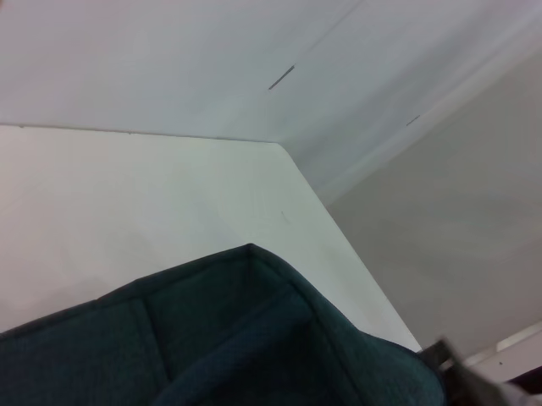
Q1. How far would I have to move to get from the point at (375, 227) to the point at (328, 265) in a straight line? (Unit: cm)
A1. 90.3 cm.

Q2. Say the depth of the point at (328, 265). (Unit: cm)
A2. 75.6 cm.

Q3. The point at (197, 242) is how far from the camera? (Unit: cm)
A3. 54.8 cm.

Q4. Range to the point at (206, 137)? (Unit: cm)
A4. 69.4 cm.

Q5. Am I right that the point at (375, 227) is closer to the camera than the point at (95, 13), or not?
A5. No.

